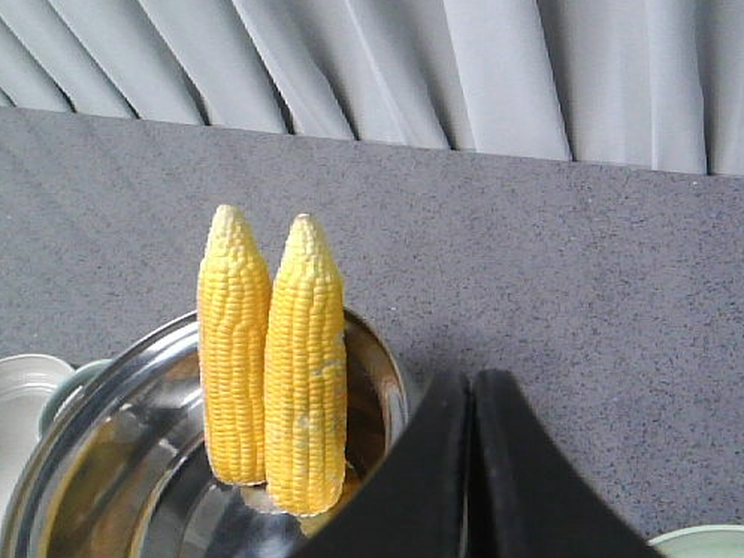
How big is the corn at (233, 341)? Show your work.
Actual size ≈ 17.6 cm
Edge pixels: (233, 207), (233, 482)
Apparent size = 482 − 207 = 275 px
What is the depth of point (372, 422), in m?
0.446
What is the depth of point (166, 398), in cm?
48.7
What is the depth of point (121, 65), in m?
0.864
